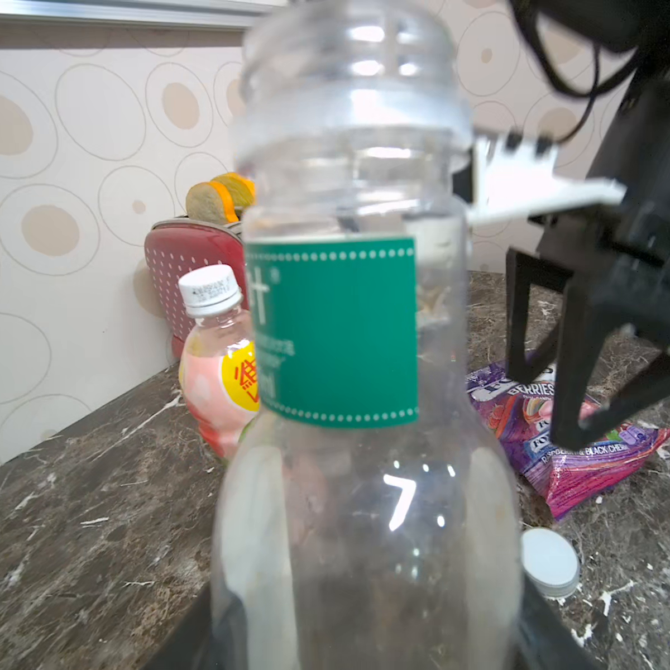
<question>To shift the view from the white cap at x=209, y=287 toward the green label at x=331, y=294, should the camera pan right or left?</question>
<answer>right</answer>
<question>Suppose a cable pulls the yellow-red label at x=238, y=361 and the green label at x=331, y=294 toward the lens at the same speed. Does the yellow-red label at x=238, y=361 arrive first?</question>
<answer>no</answer>
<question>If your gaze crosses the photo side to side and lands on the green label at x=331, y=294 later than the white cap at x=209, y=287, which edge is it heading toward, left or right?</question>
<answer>right</answer>
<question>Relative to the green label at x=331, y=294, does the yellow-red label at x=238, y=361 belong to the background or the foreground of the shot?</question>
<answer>the background</answer>
